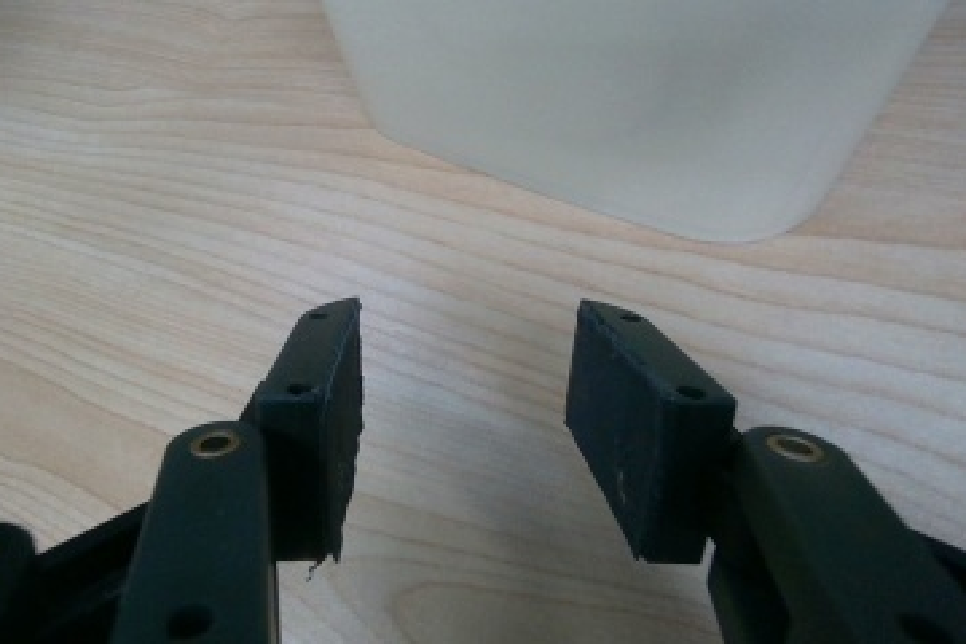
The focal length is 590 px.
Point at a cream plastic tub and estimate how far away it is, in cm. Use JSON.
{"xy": [677, 114], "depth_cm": 11.9}
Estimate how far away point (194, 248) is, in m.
0.183
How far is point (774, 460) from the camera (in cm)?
6.3
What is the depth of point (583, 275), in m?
0.147
